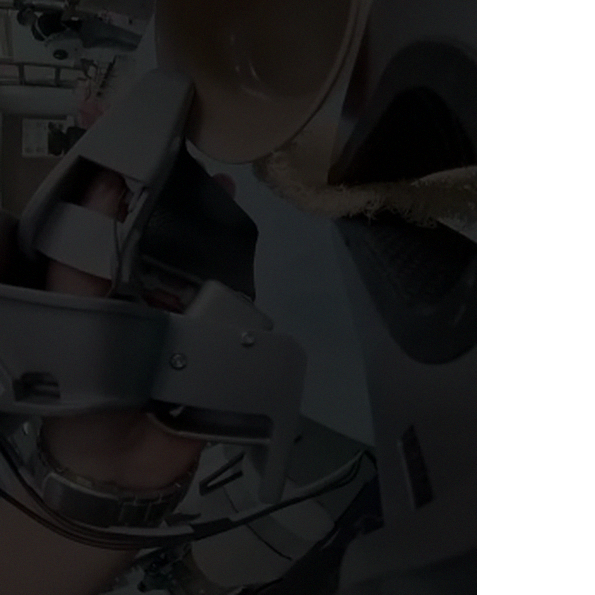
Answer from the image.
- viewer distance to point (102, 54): 7.5 feet.
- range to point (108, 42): 5.6 feet.
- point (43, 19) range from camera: 3.7 feet.
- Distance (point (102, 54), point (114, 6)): 3.4 feet.
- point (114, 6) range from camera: 4.8 feet.
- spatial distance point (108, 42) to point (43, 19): 2.7 feet.
